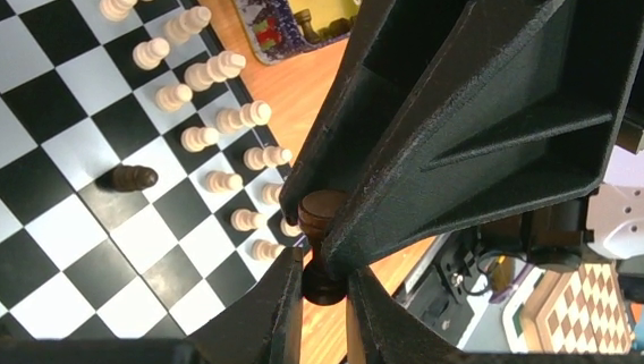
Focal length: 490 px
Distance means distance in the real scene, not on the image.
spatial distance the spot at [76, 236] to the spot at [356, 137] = 0.21 m
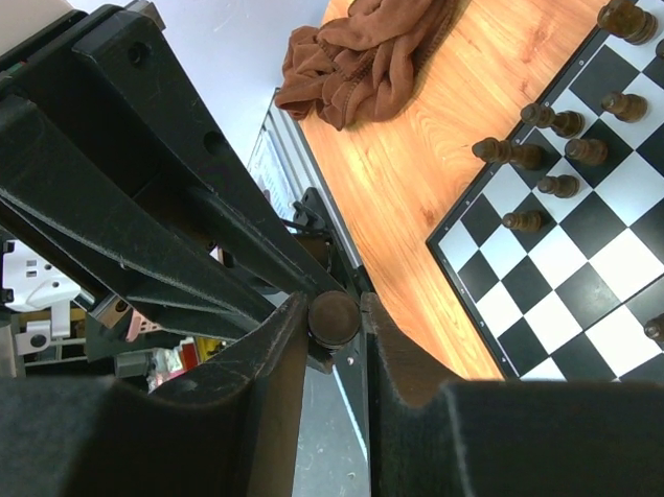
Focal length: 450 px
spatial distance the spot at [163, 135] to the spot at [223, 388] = 0.09 m
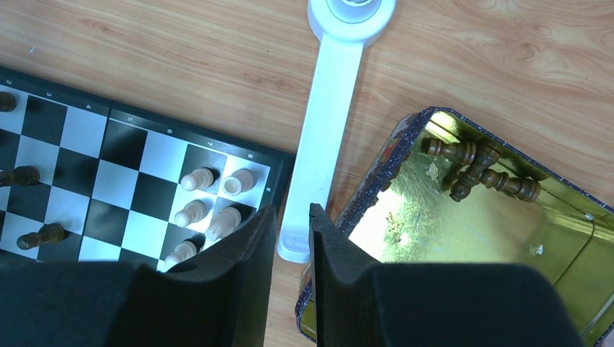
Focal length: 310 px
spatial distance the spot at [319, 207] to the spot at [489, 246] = 0.18 m
